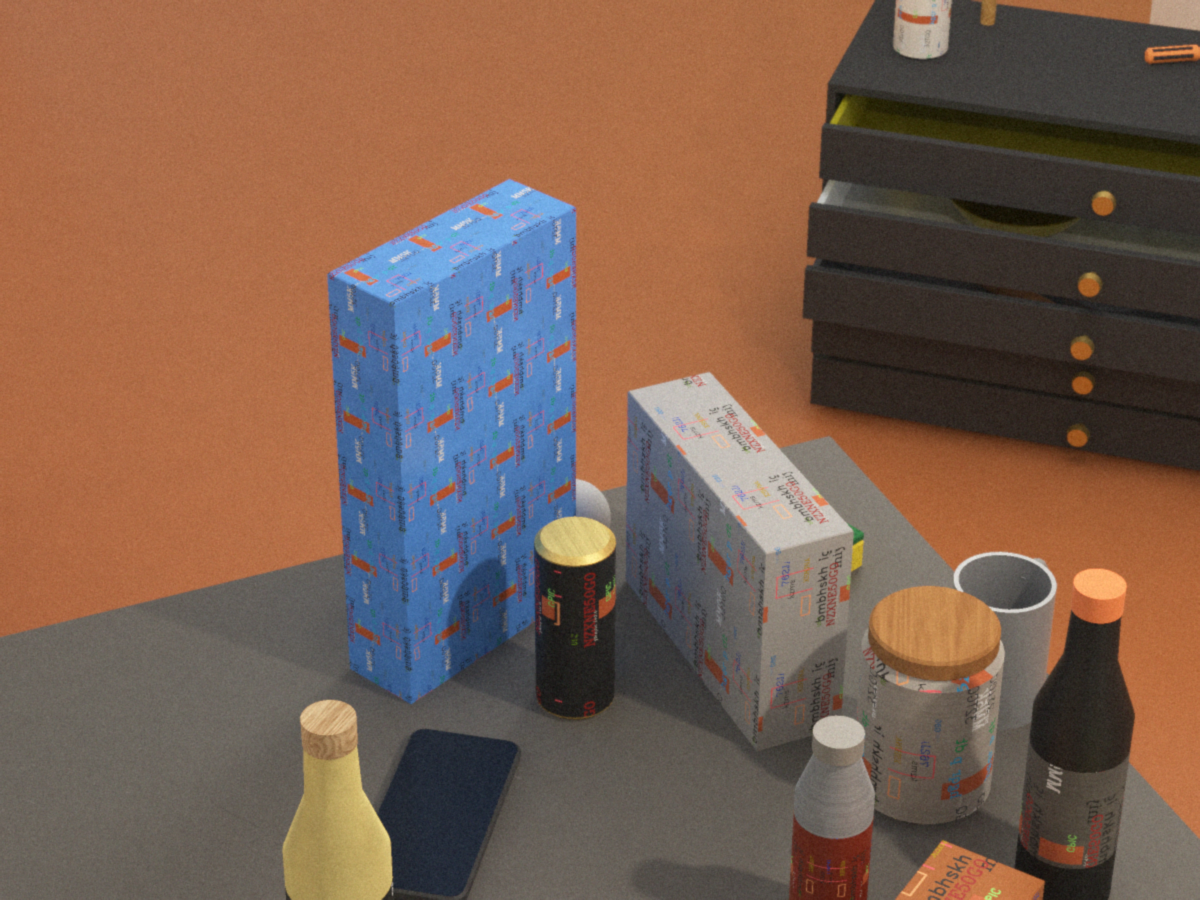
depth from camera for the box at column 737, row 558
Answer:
As far as I can tell, the box at column 737, row 558 is 1.79 meters from the camera.
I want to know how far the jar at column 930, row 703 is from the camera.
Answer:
Measured from the camera, the jar at column 930, row 703 is 1.71 meters away.
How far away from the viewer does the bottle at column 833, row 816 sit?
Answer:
The bottle at column 833, row 816 sits 1.62 meters from the camera.
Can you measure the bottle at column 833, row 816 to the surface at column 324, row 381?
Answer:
In the real scene, the bottle at column 833, row 816 and the surface at column 324, row 381 are separated by 2.01 meters, point to point.
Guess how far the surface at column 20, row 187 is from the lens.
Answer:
The range from the camera to the surface at column 20, row 187 is 3.98 meters.
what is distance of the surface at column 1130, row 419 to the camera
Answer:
The distance between the camera and the surface at column 1130, row 419 comes out to 3.36 meters.
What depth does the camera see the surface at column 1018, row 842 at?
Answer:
In this image, the depth of the surface at column 1018, row 842 is roughly 1.71 meters.
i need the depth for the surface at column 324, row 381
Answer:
Along the camera's viewing axis, the surface at column 324, row 381 is 3.55 meters out.
